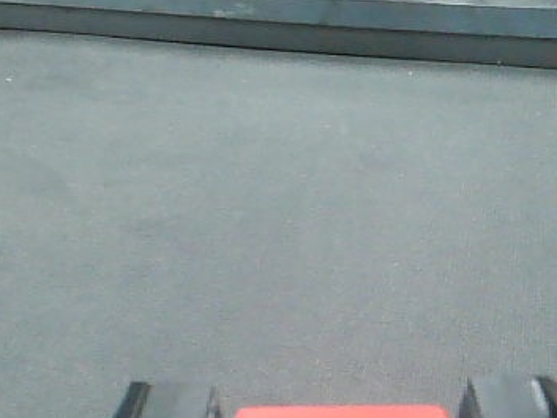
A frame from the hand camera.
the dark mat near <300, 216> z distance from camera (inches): 27.9
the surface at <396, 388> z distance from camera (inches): 20.4
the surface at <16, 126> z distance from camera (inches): 35.6
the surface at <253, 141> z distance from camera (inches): 33.3
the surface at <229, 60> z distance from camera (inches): 41.1
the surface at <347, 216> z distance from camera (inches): 27.7
